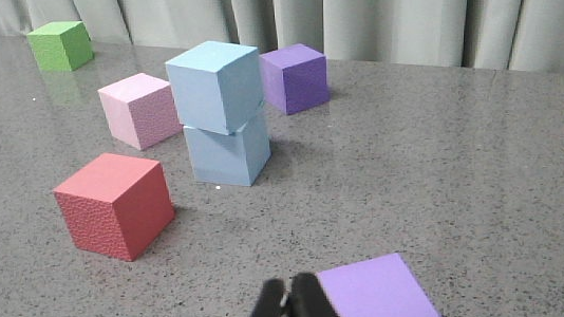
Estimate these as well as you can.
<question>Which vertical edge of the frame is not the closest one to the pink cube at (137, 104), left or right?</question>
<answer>Right.</answer>
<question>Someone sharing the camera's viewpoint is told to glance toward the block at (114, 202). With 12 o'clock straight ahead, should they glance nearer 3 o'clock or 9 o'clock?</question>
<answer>9 o'clock.</answer>
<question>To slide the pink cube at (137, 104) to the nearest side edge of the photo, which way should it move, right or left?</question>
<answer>Left.</answer>
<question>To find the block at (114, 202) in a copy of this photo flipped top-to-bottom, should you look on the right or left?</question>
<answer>Left.</answer>
